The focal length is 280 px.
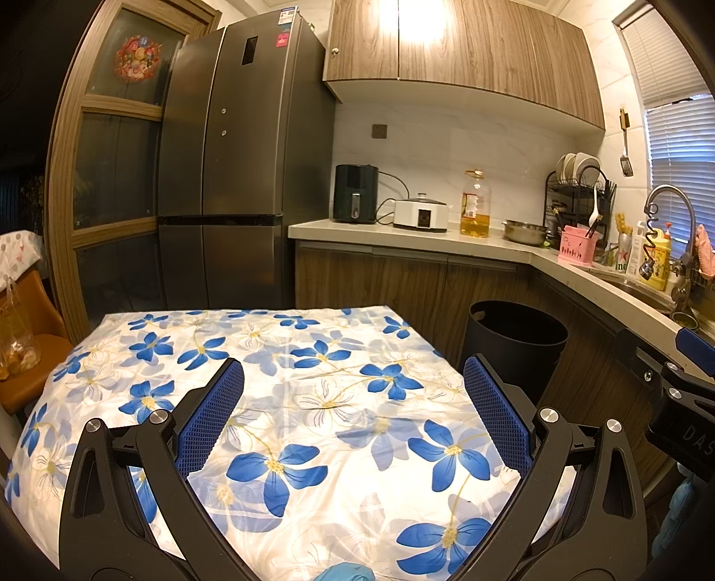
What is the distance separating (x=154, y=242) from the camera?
1.12m

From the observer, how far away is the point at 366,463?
0.25m

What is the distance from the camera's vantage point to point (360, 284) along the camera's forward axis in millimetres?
1081

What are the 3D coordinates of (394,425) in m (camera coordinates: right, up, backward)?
(0.050, -0.176, -0.305)

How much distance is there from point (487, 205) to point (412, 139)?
0.57m

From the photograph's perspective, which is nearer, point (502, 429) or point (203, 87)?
point (502, 429)

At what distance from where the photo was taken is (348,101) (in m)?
1.35

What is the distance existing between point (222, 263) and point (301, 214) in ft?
1.33

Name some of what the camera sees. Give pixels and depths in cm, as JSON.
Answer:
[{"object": "table", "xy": [313, 402], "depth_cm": 33.4}]

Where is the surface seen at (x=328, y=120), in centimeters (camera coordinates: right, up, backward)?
(-14.4, 89.3, -128.9)

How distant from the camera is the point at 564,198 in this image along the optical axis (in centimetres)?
122.2

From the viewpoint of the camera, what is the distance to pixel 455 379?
16.47 inches

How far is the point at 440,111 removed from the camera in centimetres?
128.3

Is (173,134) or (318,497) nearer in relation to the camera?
(318,497)

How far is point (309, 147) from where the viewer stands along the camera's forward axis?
1.12 metres

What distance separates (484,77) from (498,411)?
1.41m

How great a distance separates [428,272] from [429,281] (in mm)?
35

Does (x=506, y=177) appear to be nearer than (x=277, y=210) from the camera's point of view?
No
